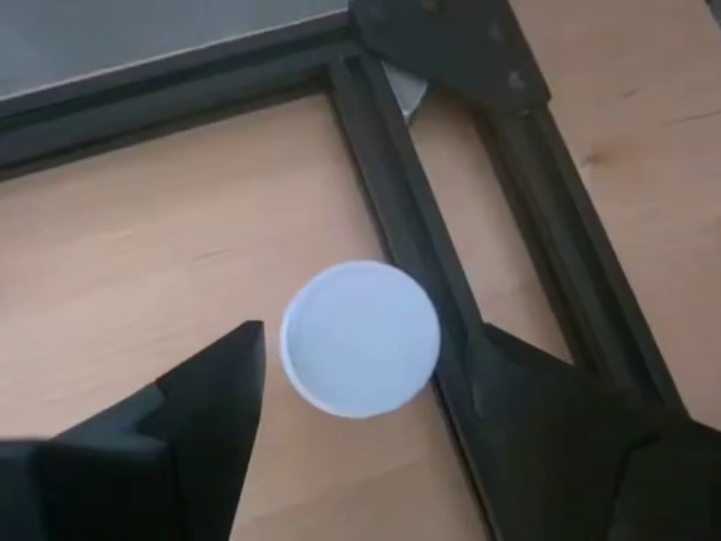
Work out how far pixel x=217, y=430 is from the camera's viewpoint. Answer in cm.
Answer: 7.2 cm
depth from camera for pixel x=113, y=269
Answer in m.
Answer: 0.174 m
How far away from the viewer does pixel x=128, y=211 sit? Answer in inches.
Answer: 7.1 in
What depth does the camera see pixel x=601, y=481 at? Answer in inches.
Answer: 2.7 in
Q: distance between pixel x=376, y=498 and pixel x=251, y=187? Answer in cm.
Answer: 12.2 cm
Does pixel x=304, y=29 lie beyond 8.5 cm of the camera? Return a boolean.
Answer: True
